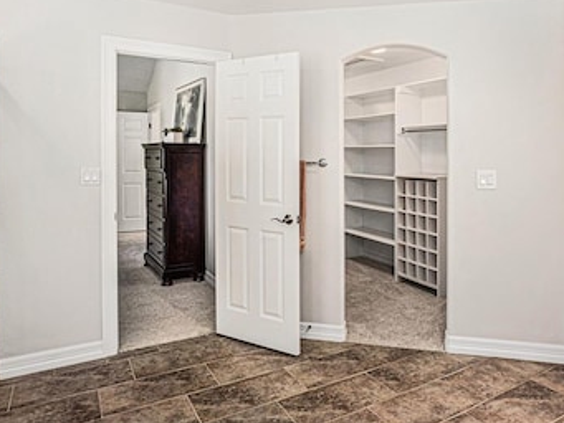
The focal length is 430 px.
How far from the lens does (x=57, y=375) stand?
9.75 ft

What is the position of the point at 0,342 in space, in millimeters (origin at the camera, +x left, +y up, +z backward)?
(1683, -769, -2957)

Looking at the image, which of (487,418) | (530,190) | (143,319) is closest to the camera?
(487,418)

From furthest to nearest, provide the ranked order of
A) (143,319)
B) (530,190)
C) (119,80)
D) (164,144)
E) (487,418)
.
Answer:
(119,80), (164,144), (143,319), (530,190), (487,418)

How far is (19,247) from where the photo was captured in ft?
9.66

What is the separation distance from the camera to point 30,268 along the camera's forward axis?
9.79 feet

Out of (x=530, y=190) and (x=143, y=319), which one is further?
(x=143, y=319)

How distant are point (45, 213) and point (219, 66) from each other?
1.54 m

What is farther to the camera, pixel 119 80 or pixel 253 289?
pixel 119 80

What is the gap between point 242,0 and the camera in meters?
3.01

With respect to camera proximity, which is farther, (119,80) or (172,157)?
(119,80)

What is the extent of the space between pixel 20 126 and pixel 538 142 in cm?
339

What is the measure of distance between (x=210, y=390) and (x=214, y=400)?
12cm

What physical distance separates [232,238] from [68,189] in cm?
115

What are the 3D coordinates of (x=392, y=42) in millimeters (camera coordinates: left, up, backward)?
(-833, 1266, -3019)

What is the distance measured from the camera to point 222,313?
3.48 meters

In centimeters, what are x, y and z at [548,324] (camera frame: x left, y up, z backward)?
(-183, -76, -290)

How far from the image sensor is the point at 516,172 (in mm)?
2835

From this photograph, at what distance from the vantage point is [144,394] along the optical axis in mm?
2715

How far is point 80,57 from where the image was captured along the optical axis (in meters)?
2.95

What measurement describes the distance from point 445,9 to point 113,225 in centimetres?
281

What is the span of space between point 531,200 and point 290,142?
1.71 meters

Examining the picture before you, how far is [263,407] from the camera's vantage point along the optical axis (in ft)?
8.26
